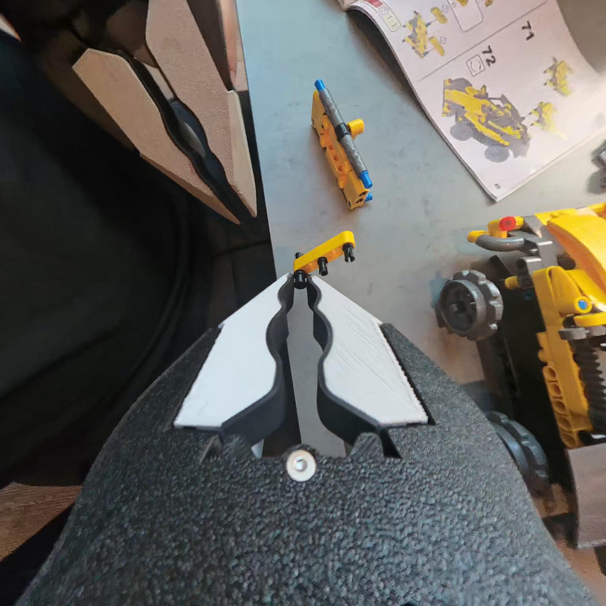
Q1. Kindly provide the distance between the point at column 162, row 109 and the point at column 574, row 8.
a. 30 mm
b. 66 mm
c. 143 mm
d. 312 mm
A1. d

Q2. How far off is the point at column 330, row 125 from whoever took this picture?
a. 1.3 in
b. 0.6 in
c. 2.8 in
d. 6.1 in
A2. d

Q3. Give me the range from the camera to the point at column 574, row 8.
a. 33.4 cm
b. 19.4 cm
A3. b

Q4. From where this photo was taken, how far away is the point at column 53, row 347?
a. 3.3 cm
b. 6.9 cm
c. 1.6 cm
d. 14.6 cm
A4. d

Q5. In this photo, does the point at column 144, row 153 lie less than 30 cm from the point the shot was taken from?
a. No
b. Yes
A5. b

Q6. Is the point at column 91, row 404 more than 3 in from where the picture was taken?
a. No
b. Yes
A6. b

